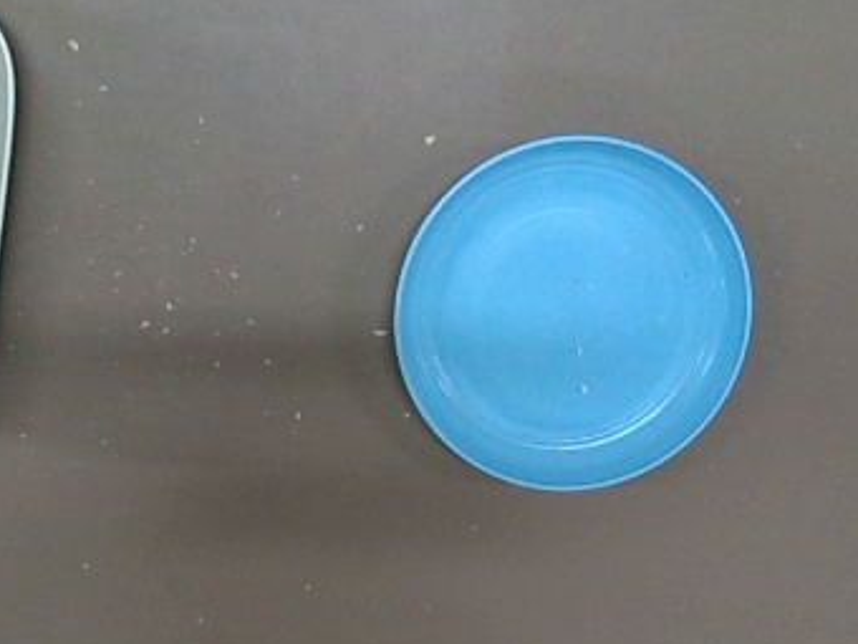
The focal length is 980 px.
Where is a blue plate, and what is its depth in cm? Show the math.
Position in the image: (574, 286)
Endpoints: (397, 311), (750, 311)
Size in the image = 750 − 397 = 353 px
Real size ≈ 19.8 cm
Distance = focal length × real size / size in the image = 980 × 19.8 / 353 = 55.0 cm
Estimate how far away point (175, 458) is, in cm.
57.0
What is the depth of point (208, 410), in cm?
56.4
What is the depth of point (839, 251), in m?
0.561
